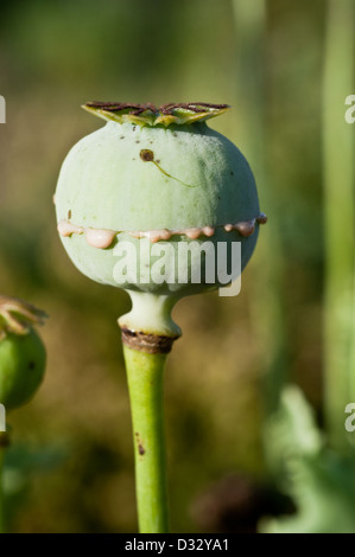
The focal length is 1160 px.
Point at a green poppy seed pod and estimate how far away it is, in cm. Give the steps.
Position in the image: (157, 204)
Edge pixels: (150, 104), (162, 332)
Span in the image = √((162 - 150)² + (332 - 104)²) = 228 px
True span ≈ 4.5 cm
Distance from the camera = focal length · true span / span in the image = 1160 · 4.5 / 228 = 22.9 cm
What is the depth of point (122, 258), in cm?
23.0
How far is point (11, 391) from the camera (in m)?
0.263
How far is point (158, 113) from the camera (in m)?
0.234
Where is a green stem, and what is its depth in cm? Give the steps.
Position in the image: (147, 437)
Edge pixels: (143, 352), (154, 532)
Span in the image = √((154 - 143)² + (532 - 352)²) = 180 px
True span ≈ 3.8 cm
Distance from the camera = focal length · true span / span in the image = 1160 · 3.8 / 180 = 24.5 cm
